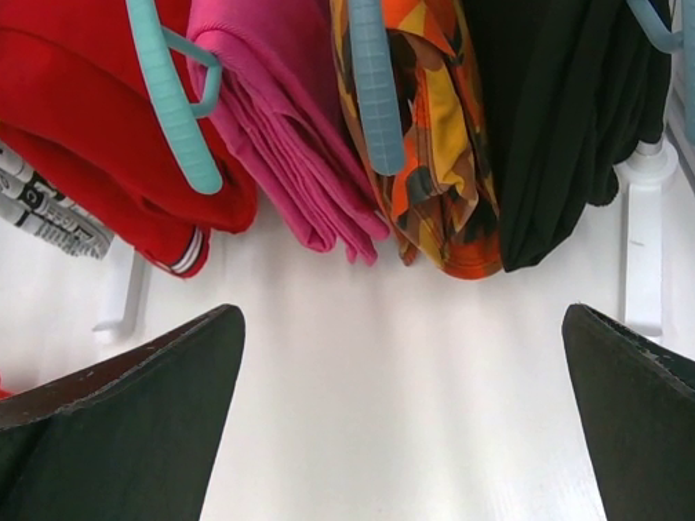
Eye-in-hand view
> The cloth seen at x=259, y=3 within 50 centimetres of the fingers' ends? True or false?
true
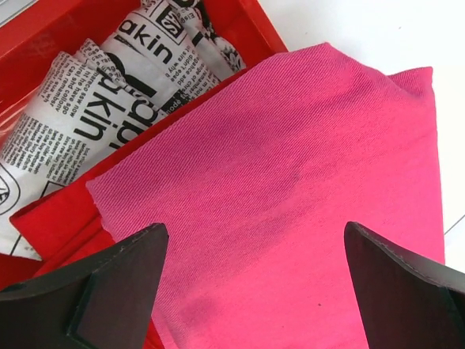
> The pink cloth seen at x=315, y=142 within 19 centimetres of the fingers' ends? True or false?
true
